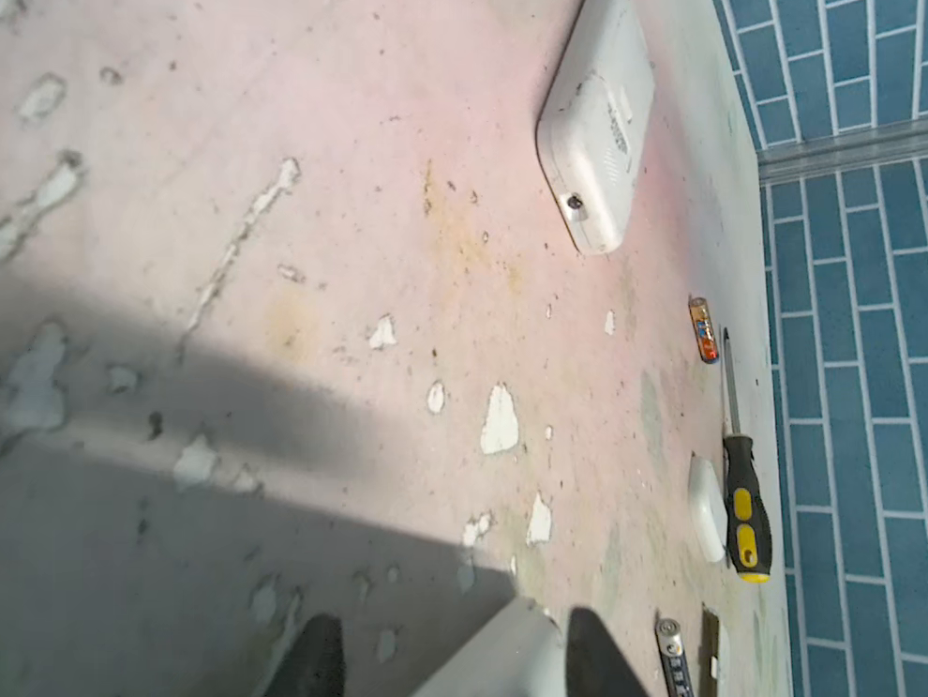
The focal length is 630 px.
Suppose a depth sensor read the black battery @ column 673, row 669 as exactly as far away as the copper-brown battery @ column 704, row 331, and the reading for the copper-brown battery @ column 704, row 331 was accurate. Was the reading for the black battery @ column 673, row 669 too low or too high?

Too high

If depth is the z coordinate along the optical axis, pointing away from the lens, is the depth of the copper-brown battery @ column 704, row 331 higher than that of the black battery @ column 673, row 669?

Yes

